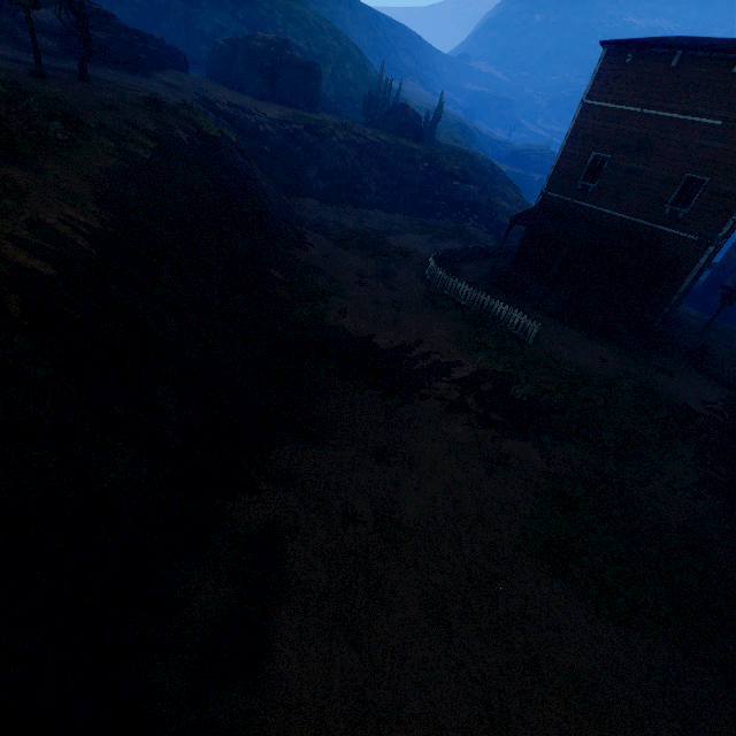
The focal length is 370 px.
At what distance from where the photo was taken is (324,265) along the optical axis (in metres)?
18.3

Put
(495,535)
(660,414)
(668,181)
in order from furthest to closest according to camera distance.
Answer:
1. (668,181)
2. (660,414)
3. (495,535)

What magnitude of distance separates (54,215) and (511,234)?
3548cm

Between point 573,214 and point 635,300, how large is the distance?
5.33 metres

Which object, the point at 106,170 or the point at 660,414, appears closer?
the point at 106,170

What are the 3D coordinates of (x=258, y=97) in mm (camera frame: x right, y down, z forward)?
(-10706, -26402, 35875)

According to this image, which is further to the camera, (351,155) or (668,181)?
(351,155)

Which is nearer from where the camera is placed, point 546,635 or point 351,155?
point 546,635

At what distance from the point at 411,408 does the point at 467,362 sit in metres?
3.13

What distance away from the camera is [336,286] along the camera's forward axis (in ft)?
54.5

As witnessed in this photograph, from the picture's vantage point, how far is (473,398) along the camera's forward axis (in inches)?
543

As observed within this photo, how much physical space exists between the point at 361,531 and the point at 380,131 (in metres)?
39.3

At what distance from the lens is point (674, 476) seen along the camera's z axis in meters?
13.0

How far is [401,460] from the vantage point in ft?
38.1

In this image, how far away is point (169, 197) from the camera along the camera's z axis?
11.6m

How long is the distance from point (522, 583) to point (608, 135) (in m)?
19.5

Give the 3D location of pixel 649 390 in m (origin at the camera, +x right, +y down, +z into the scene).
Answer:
(11.68, 0.93, 15.29)

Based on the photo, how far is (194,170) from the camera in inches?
555

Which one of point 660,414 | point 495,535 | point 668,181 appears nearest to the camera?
point 495,535

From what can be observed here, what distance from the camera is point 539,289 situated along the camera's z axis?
63.2ft

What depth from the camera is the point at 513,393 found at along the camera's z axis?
13938 mm

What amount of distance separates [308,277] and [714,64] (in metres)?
18.0

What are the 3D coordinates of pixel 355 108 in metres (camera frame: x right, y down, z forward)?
(-1.81, -38.87, 55.16)
